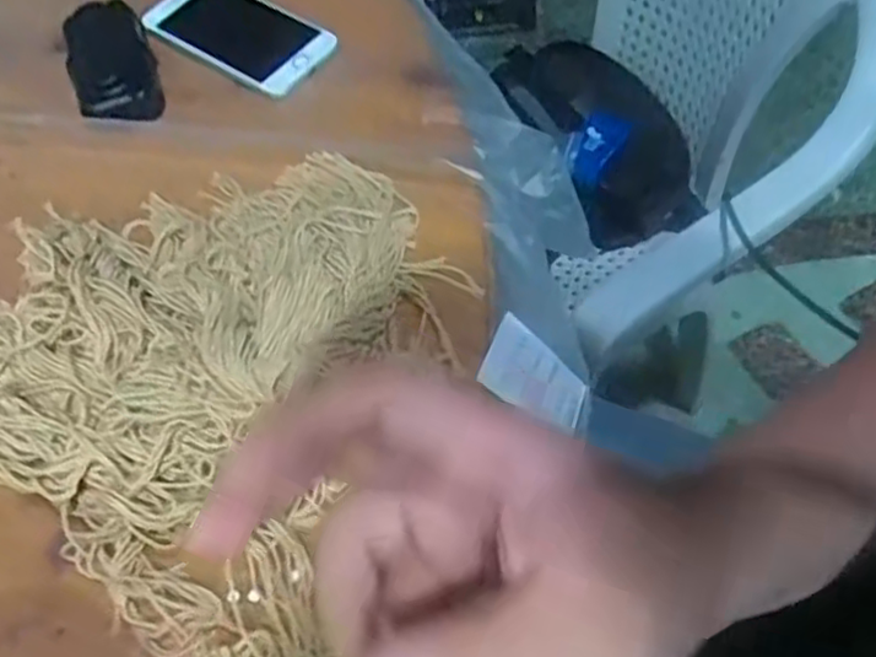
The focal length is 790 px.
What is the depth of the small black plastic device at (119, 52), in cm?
50.8
